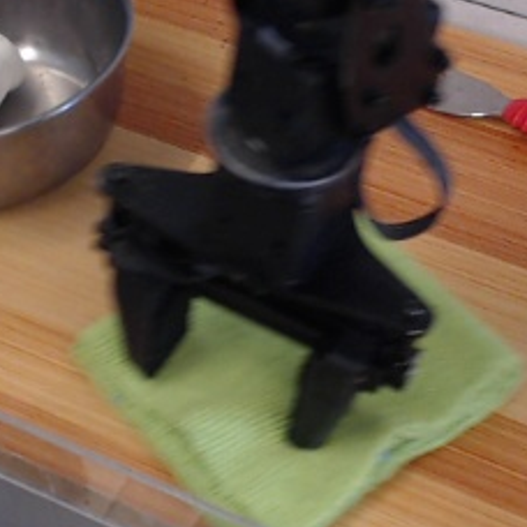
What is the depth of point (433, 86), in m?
0.361
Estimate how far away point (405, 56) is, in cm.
33.9
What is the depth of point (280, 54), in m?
0.335
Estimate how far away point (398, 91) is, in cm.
34.8
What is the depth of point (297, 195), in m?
0.361
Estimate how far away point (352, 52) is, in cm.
31.9
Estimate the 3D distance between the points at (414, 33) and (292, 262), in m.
0.077
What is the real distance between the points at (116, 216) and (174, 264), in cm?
2.2
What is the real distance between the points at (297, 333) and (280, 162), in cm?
6.9
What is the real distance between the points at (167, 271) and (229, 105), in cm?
7.4
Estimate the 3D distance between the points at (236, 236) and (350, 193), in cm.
3.8
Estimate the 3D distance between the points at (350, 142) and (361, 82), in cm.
3.5
